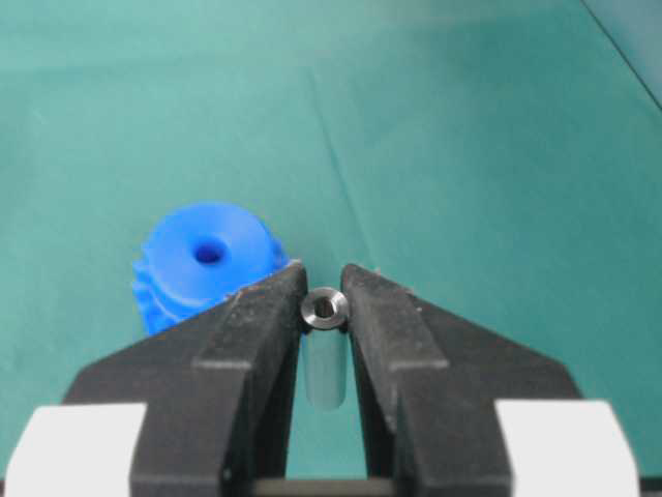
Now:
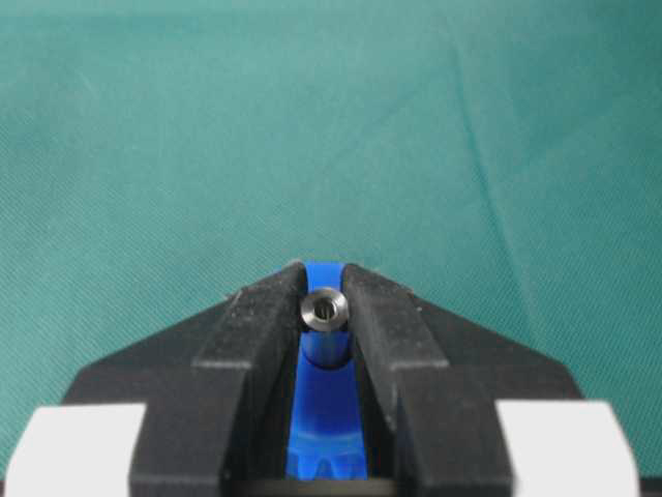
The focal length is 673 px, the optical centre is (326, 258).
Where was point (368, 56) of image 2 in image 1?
[247, 83]
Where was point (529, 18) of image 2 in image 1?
[368, 48]
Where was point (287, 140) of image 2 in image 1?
[187, 145]
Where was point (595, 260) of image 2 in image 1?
[418, 207]
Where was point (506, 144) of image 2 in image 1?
[352, 135]
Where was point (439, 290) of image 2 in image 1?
[304, 236]
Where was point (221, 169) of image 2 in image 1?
[139, 169]
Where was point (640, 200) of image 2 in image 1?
[452, 165]
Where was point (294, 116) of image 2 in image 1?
[192, 129]
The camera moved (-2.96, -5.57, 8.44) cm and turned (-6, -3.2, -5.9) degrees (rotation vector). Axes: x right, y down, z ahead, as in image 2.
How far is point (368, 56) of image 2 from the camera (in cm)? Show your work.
Same point in image 1: (247, 83)
Lens distortion: small
With the camera's turn undone = (247, 83) rotated by (6, 3.2, 5.9) degrees = (305, 1)
Shift in x = 305 - 368 = -63 px
Pixels from centre = 305 - 326 = -21 px
Depth = (focal length × move right - pixels from centre × move ahead) / shift = (673 × (-2.96) - (-21) × 8.44) / (-63) = (-1992.08 - (-177.24)) / (-63) = -1814.84 / (-63) = 28.8 cm
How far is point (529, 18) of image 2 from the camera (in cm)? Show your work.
Same point in image 1: (368, 48)
Lens distortion: small
With the camera's turn undone = (368, 48) rotated by (6, 3.2, 5.9) degrees = (434, -26)
Shift in x = 434 - 529 = -95 px
Pixels from centre = 434 - 326 = 108 px
Depth = (focal length × move right - pixels from centre × move ahead) / shift = (673 × (-2.96) - 108 × 8.44) / (-95) = (-1992.08 - 911.52) / (-95) = -2903.6 / (-95) = 30.6 cm
